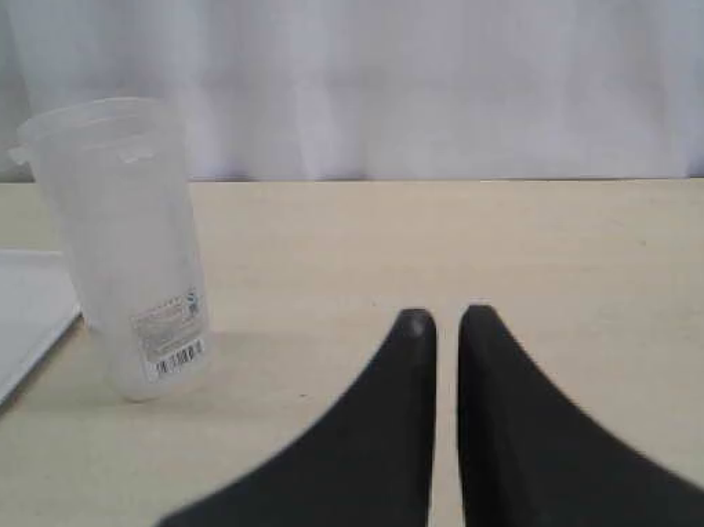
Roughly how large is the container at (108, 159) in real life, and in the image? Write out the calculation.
Actual size ≈ 18.0 cm
Edge pixels: (83, 105), (197, 373)
Size in pixels = √((197 − 83)² + (373 − 105)²) = 291 px
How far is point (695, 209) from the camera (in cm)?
66.7
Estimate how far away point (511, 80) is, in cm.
67.0
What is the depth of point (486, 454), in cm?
8.0
